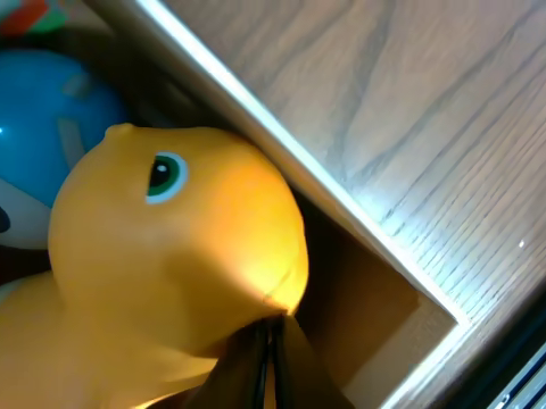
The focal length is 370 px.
### Depth reading at the yellow duck-like toy seen at (166, 256) (cm)? Digits only.
8.5

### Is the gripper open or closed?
Nearly closed

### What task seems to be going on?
Moving a toy into or out of a drawer

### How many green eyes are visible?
One

### Relative to the camera, is the spot at (57, 124) nearer than the spot at (152, 333)? Reply YES or NO.
NO.

### Under 40 centimetres from the camera, the spot at (378, 22)? Reply YES or NO.
YES.

### Which of the spot at (534, 218) and the spot at (404, 163) is at the greater distance from the camera?
spot at (534, 218)

